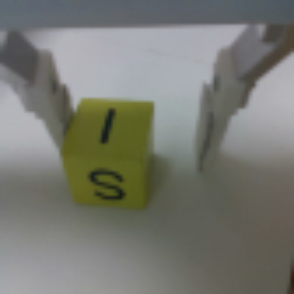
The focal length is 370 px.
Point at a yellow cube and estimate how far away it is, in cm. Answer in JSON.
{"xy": [106, 152], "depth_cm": 14.5}
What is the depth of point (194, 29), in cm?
26.3
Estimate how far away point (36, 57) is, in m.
0.139
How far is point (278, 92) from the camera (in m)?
0.219
